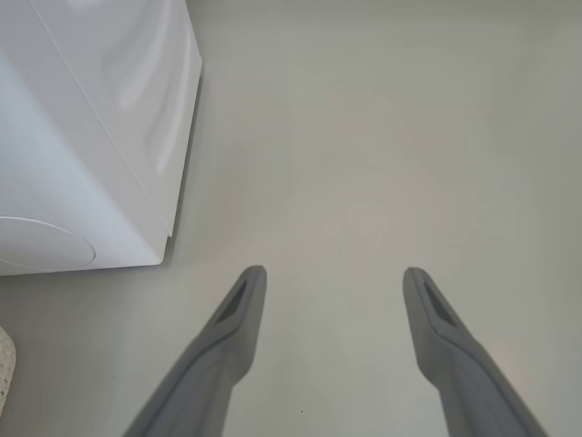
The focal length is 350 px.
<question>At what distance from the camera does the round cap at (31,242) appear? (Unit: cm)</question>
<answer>Roughly 36.4 centimetres.</answer>
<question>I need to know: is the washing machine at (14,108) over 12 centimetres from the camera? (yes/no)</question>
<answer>Yes.</answer>
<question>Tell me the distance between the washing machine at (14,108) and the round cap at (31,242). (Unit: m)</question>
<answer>Close to 0.173 metres.</answer>
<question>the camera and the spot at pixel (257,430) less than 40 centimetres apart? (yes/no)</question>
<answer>Yes.</answer>
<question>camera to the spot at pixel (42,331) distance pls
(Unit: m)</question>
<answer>It's 0.402 metres away.</answer>
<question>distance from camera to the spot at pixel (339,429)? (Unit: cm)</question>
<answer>It's 32.2 centimetres away.</answer>
